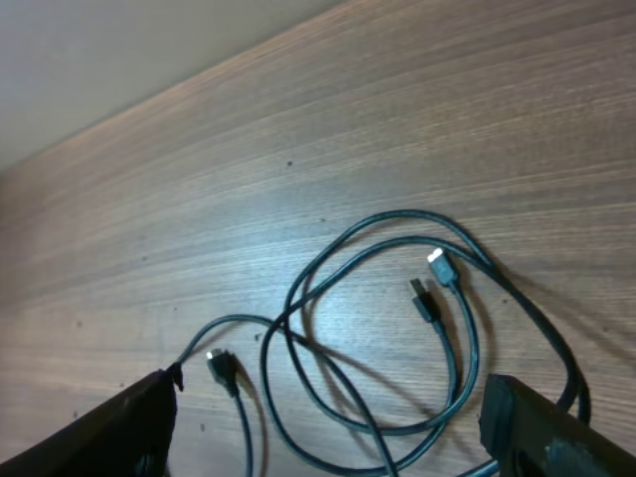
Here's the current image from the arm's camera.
Prompt: For this image, determine the depth of pixel (36,25). In inches, please. Answer in JSON.
Response: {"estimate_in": 18.4}

Prompt: Which is nearer to the camera, would you say: pixel (471,326) or pixel (298,155)? Answer in JSON.
Response: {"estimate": "pixel (471,326)"}

Prompt: Is it pixel (310,329) or pixel (102,376) that's farther from the camera? Answer in JSON.
Response: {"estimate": "pixel (102,376)"}

Prompt: Any idea how far pixel (102,376) is from pixel (423,167) (inches)? Answer in JSON.
Response: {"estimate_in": 17.5}

Prompt: Estimate, in the real 3D scene, the distance from pixel (310,329) to pixel (382,376). In inches, please. Answer in JSON.
Response: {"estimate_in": 2.9}

Prompt: Determine whether pixel (423,167) is located at a distance greater than 20 in from the camera. Answer in JSON.
Response: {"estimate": false}

Prompt: Pixel (298,155) to pixel (36,25), how far (inches)? Answer in JSON.
Response: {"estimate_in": 12.8}

